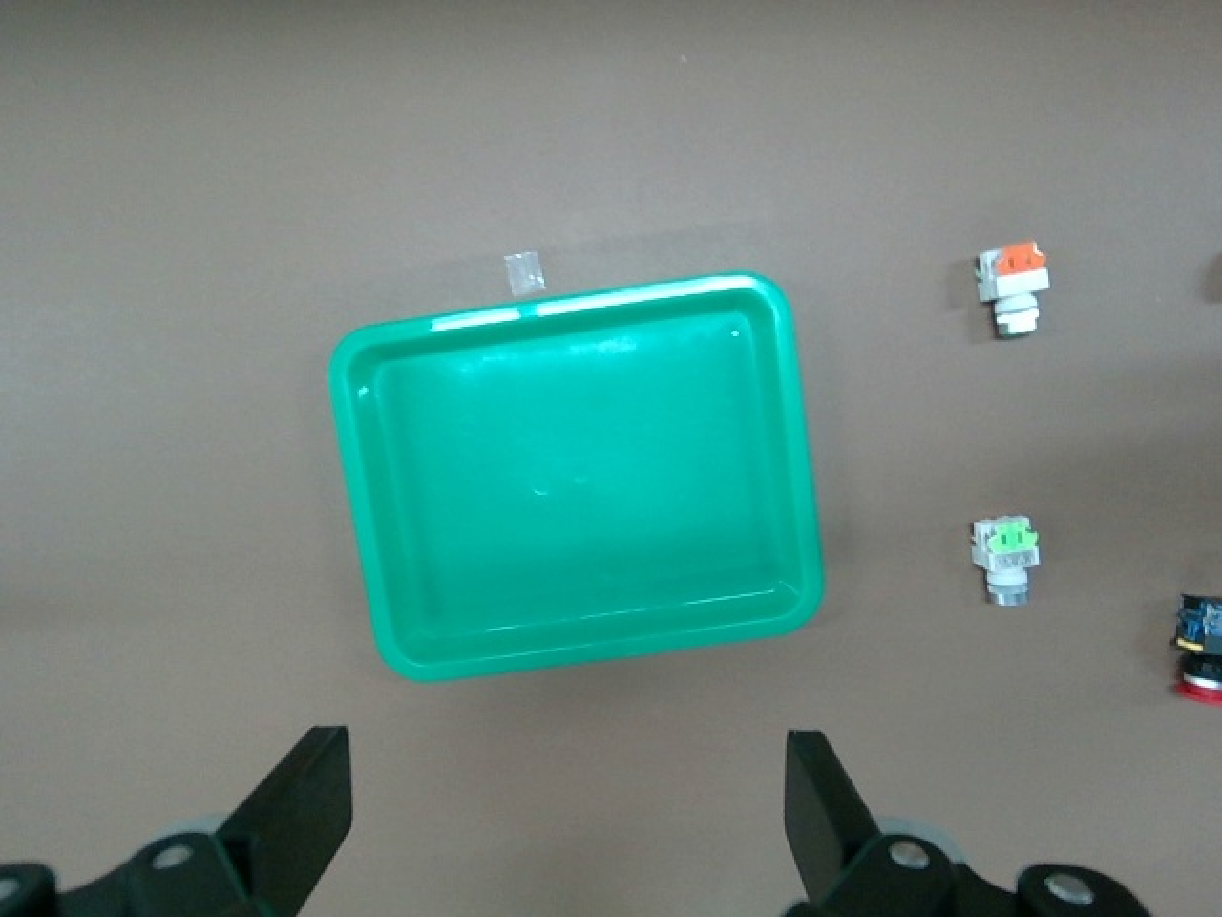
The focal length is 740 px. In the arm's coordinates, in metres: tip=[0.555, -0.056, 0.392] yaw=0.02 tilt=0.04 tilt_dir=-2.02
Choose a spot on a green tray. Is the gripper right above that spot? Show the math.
Green tray: at (579, 469)
Going straight down, the gripper lands at: (613, 484)
Error right in the image ≈ -0.025 m
Error up in the image ≈ 0.012 m
Image right, in the arm's axes = (cos(yaw), sin(yaw)) = (cos(0.02), sin(0.02)) = (1.000, 0.020)
Image up, in the arm's axes = (-sin(yaw), cos(yaw)) = (-0.020, 1.000)
Move = error right × image right + error up × image up = -0.025 × (1.000, 0.020) + 0.012 × (-0.020, 1.000) = (-0.025, 0.011) m
New position = tip + move = (0.555, -0.056) + (-0.025, 0.011) = (0.530, -0.045) m
Distance to move = √((-0.025)² + 0.011²) = 0.027 m
Lined up (within 0.02 m)? 0.027 ≥ 0.02, so no
